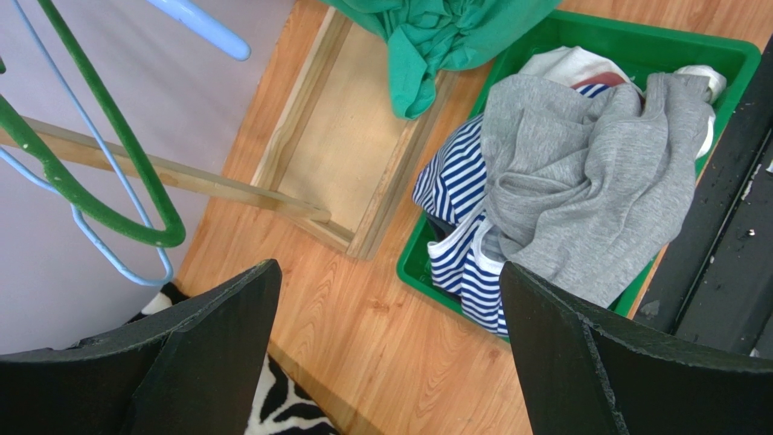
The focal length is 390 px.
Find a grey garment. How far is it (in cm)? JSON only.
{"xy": [589, 157], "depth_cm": 31.4}
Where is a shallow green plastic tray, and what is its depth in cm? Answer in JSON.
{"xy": [648, 49], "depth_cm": 42.9}
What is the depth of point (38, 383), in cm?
4.8
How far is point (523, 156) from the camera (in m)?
0.348
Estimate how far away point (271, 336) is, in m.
0.642
